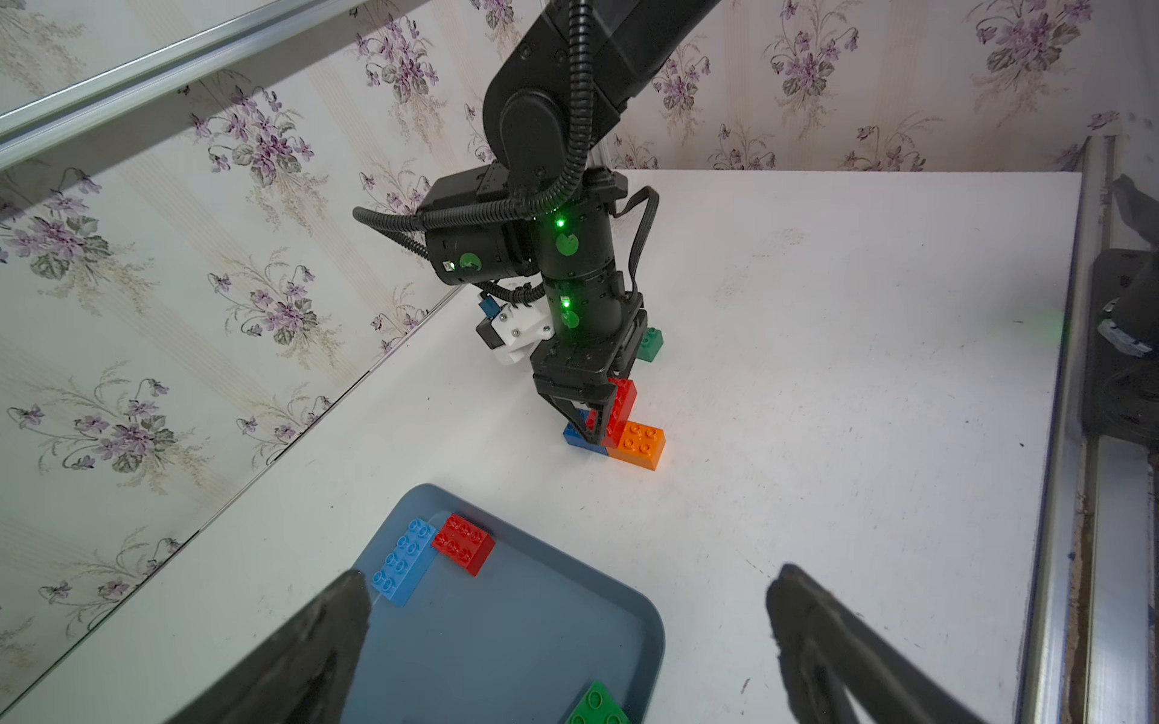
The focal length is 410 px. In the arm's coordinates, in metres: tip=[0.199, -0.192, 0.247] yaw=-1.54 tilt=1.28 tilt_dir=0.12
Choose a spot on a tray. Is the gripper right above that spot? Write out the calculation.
Tray: at (497, 647)
Going straight down, the gripper lands at: (689, 720)
Error right in the image ≈ -0.140 m
Error up in the image ≈ 0.047 m
Image right, in the arm's axes = (cos(yaw), sin(yaw)) = (cos(-1.54), sin(-1.54)) = (0.031, -1.000)
Image up, in the arm's axes = (-sin(yaw), cos(yaw)) = (1.000, 0.031)
Move = error right × image right + error up × image up = -0.140 × (0.031, -1.000) + 0.047 × (1.000, 0.031) = (0.043, 0.141) m
Goal = tip + move = (0.199, -0.192) + (0.043, 0.141) = (0.242, -0.051) m
Length of the move = √(0.043² + 0.141²) = 0.147 m
Lined up (within 0.02 m)? 0.147 ≥ 0.02, so no
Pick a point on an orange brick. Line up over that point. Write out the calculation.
Orange brick: at (641, 443)
Going straight down, the gripper lands at: (689, 720)
Error right in the image ≈ -0.002 m
Error up in the image ≈ 0.182 m
Image right, in the arm's axes = (cos(yaw), sin(yaw)) = (cos(-1.54), sin(-1.54)) = (0.031, -1.000)
Image up, in the arm's axes = (-sin(yaw), cos(yaw)) = (1.000, 0.031)
Move = error right × image right + error up × image up = -0.002 × (0.031, -1.000) + 0.182 × (1.000, 0.031) = (0.182, 0.008) m
Goal = tip + move = (0.199, -0.192) + (0.182, 0.008) = (0.381, -0.184) m
Length of the move = √(0.182² + 0.008²) = 0.182 m
Lined up before the move (within 0.02 m)? 0.182 ≥ 0.02, so no
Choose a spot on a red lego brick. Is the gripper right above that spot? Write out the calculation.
Red lego brick: at (460, 541)
Going straight down, the gripper lands at: (689, 720)
Error right in the image ≈ -0.177 m
Error up in the image ≈ 0.123 m
Image right, in the arm's axes = (cos(yaw), sin(yaw)) = (cos(-1.54), sin(-1.54)) = (0.031, -1.000)
Image up, in the arm's axes = (-sin(yaw), cos(yaw)) = (1.000, 0.031)
Move = error right × image right + error up × image up = -0.177 × (0.031, -1.000) + 0.123 × (1.000, 0.031) = (0.118, 0.181) m
Goal = tip + move = (0.199, -0.192) + (0.118, 0.181) = (0.317, -0.011) m
Length of the move = √(0.118² + 0.181²) = 0.216 m
Lined up (within 0.02 m)? 0.216 ≥ 0.02, so no
